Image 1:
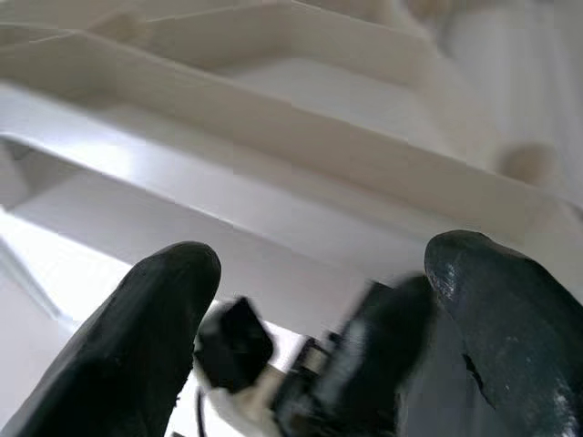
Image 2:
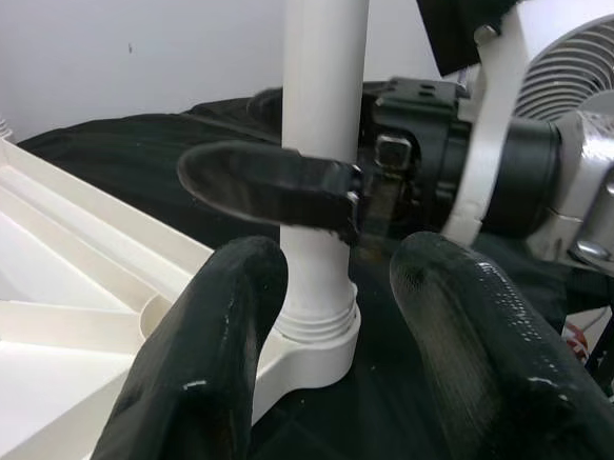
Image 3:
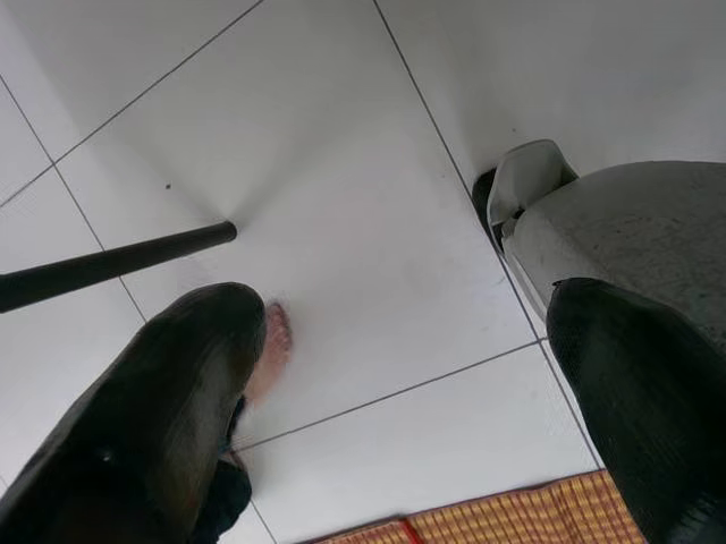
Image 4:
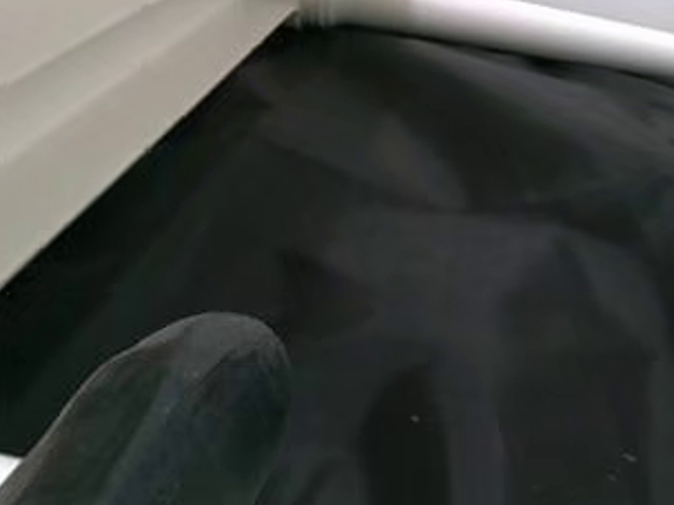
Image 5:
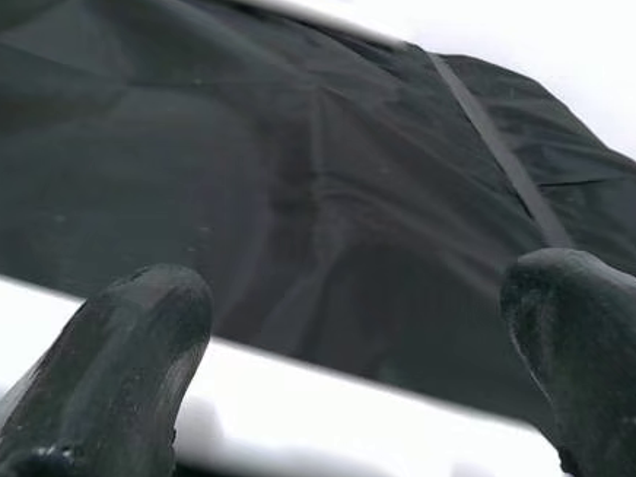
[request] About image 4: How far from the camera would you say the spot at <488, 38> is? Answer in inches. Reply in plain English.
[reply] I'd estimate 23.6 inches.
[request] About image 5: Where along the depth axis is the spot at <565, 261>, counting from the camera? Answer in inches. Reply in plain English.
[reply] It's 3.5 inches away.
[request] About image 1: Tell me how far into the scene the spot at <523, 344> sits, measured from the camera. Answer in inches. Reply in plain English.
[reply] It's roughly 2.5 inches from the lens.
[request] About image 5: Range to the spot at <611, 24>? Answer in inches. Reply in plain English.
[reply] Close to 24.0 inches.
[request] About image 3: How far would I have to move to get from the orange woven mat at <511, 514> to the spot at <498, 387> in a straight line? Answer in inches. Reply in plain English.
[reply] I'd say 7.9 inches.
